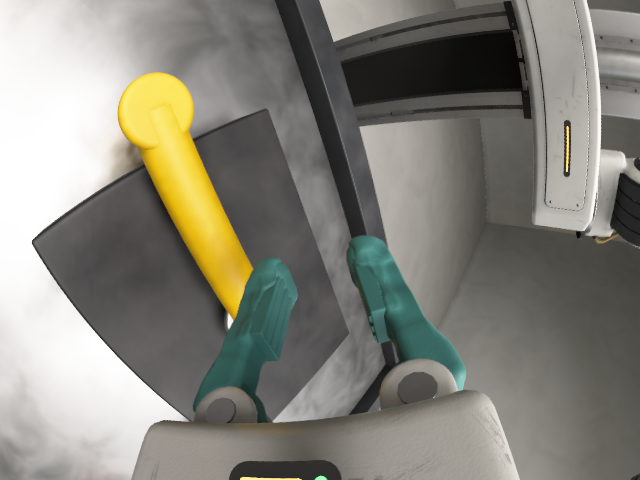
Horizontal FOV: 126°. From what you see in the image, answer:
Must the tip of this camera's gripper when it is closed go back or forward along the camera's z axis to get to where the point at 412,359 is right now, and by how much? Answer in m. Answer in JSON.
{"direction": "back", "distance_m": 0.056}

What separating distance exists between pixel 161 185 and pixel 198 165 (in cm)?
1.9

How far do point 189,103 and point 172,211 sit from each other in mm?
50

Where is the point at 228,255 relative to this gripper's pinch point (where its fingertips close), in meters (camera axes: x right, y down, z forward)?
(-0.045, -0.005, 0.015)

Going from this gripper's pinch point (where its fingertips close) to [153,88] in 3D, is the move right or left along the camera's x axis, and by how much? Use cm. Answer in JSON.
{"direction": "left", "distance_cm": 7.1}

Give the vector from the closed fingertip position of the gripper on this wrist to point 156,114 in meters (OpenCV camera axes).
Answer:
(-0.068, -0.065, -0.022)

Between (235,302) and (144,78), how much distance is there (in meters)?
0.118

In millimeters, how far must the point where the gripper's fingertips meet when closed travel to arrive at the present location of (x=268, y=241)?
78

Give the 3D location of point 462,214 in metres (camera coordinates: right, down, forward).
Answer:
(1.726, -0.309, 3.214)

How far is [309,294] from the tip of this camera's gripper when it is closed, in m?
0.111

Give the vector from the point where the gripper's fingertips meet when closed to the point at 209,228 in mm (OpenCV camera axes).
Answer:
(-51, -18, 5)

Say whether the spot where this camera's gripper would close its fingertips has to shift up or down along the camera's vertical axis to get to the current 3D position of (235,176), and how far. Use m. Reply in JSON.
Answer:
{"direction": "up", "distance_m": 0.051}

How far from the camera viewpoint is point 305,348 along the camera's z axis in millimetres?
234

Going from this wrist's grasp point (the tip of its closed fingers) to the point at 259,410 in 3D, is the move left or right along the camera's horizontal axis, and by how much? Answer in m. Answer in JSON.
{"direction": "left", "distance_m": 0.017}

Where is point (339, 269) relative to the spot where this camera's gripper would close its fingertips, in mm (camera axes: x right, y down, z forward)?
(22, 22, 213)

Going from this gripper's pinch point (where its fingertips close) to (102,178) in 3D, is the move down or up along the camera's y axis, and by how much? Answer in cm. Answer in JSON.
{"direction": "up", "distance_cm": 5.2}

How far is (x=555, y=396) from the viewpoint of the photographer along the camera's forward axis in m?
1.821

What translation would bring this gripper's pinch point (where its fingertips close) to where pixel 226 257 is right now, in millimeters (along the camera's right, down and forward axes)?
(-46, -4, 14)

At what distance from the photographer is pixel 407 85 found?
52.2cm

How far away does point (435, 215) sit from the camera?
8.174ft
